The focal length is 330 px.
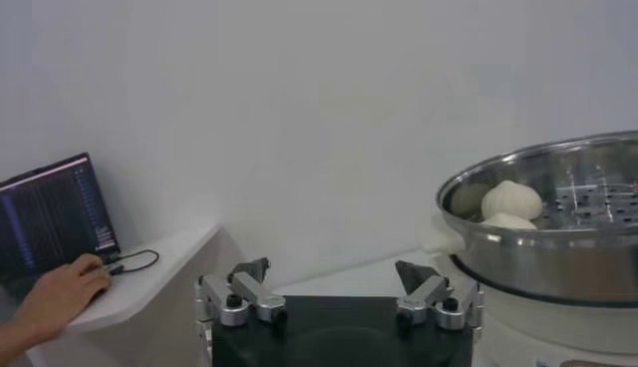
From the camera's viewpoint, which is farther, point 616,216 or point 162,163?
point 162,163

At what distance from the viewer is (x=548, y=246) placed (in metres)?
0.284

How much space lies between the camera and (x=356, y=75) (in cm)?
68.3

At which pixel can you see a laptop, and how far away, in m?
(50, 215), 0.785 m

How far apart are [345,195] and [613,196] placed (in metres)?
0.459

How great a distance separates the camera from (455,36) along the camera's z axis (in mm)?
643

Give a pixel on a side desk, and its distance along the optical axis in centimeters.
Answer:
[150,279], 55.1 centimeters

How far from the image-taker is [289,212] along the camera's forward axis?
77.0 centimetres

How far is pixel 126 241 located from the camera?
82.9 cm

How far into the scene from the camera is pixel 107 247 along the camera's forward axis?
0.780 m

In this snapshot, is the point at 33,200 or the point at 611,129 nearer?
the point at 611,129

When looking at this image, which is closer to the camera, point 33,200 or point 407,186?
point 407,186

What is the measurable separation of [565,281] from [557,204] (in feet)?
0.719

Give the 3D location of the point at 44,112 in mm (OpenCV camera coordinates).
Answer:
(-656, -172, 770)

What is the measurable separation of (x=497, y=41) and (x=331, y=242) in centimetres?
54.5

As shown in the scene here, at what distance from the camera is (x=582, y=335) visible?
0.989ft

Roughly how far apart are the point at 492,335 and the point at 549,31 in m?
0.566

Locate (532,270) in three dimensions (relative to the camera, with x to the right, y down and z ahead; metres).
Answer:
(0.197, 0.080, 0.302)

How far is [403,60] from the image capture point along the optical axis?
666mm
